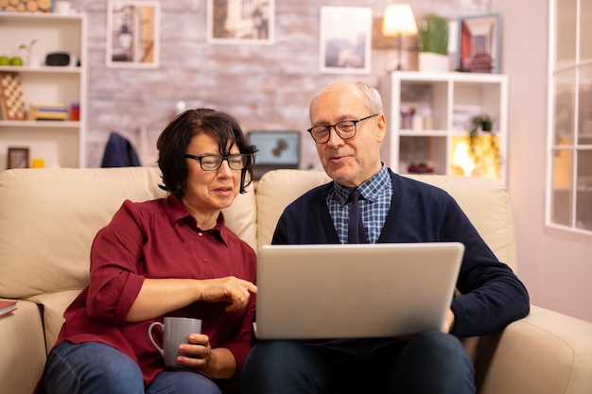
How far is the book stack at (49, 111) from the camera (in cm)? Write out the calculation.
Edge pixels: (29, 112), (69, 112)
Actual span ≈ 27.4 cm
Span in pixels = 69 - 29 = 40 px
Focal length ≈ 650 px
Distance from the camera = focal length × actual span / span in pixels = 650 × 27.4 / 40 = 445.2 cm
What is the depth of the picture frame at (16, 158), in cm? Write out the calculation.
Edge pixels: (7, 158), (29, 158)
Actual span ≈ 15.4 cm
Span in pixels = 29 - 7 = 22 px
Distance from the camera = focal length × actual span / span in pixels = 650 × 15.4 / 22 = 455.0 cm
